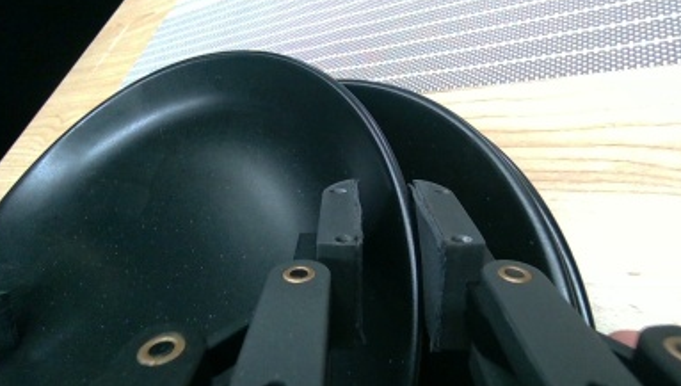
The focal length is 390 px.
Between point <116, 164> and point <281, 296>, what's closest to the camera? Answer in a sentence. That's point <281, 296>.
I'm checking: point <114, 159> further than 4in from the camera? yes
Which is farther out, the top plate at pixel <171, 198> or point <393, 54>? Answer in a sentence. That would be point <393, 54>.
depth of the grey-and-white striped placemat at pixel <473, 31>
Tell me briefly. Depth: 7.7in.
Does the camera see point <441, 225> from a shorter distance than point <24, 0>? yes
distance from camera to point <464, 64>? Tell me briefly. Maybe 7.4in.
